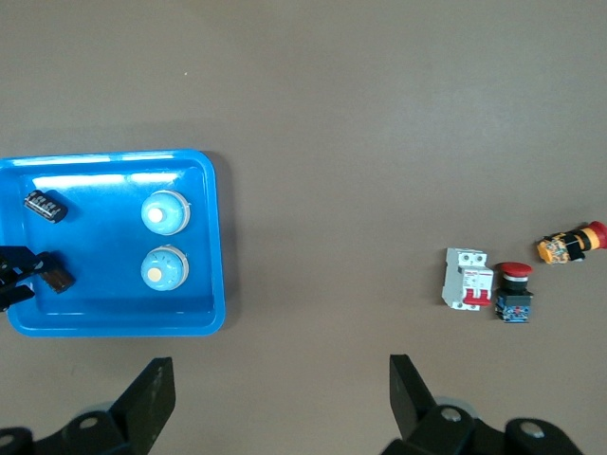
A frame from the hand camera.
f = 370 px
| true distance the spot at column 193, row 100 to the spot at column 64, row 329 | 15.1 inches. |
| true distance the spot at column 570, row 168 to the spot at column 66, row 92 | 27.6 inches. |
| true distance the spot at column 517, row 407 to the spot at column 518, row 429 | 21.6 inches. |
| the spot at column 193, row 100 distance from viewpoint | 19.9 inches. |
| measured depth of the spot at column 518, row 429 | 3.8 inches. |
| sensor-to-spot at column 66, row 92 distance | 20.3 inches. |
